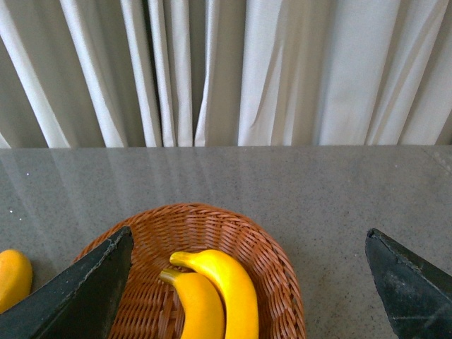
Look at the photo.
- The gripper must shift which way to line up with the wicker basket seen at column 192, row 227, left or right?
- Left.
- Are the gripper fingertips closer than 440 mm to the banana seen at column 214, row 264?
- Yes.
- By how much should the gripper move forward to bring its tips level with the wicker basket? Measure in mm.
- About 209 mm.
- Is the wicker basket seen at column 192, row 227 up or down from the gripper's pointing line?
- Down.
